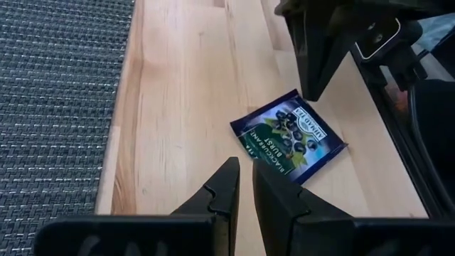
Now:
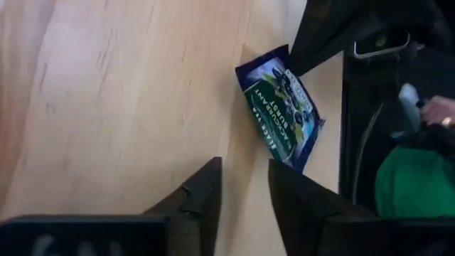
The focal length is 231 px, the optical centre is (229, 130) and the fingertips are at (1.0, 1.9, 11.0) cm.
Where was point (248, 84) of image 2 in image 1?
[244, 130]
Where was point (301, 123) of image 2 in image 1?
[302, 150]
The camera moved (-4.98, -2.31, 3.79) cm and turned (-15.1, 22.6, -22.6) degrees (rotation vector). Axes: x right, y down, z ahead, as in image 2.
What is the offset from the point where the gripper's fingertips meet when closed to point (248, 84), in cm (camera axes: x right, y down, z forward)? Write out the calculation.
Match in image 1: (244, 130)
Lens distortion: small
Without the rotation = (244, 130) rotated by (15.1, -22.6, 22.6) degrees = (162, 54)
Parallax in x = 162 - 248 = -86 px
Pixels from centre = 162 - 229 = -67 px
Depth = (focal length * move right - pixels from centre * move ahead) / parallax = (231 * (-4.98) - (-67) * 3.79) / (-86) = (-1150.38 - (-253.93)) / (-86) = -896.45 / (-86) = 10.4 cm
Right of the camera = (x - centre x) * depth / focal length = (248 - 229) * 10.4 / 231 = 0.9 cm
Down from the camera = (y - centre y) * depth / focal length = (84 - 130) * 10.4 / 231 = -2.1 cm
Offset = (right, down, depth) - fingertips = (0.9, -2.1, 10.4) - (1.0, 1.9, 11.0) = (-0.1, -4.0, -0.6) cm
If I closed now, would that point be between the fingertips? no
